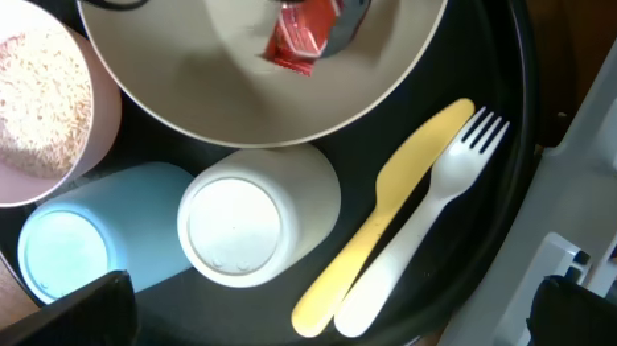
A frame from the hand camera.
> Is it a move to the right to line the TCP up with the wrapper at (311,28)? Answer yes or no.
no
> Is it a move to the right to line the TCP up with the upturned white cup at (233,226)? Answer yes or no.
no
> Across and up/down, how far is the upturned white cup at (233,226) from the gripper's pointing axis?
left: 1.8 inches, down: 1.7 inches
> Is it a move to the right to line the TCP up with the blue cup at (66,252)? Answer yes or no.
no
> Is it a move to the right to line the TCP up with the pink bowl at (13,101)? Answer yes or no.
no
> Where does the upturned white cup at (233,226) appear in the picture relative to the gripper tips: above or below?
above
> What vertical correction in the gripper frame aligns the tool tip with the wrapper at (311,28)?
up: 1.3 inches
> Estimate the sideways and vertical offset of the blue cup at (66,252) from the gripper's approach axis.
left: 5.0 inches, down: 2.5 inches
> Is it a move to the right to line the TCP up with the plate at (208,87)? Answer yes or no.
no
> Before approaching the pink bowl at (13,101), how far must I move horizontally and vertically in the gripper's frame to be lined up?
left: 8.2 inches, down: 0.8 inches
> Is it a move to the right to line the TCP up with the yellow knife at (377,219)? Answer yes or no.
yes
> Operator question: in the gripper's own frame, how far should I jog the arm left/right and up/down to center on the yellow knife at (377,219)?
right: 1.0 inches, down: 3.3 inches
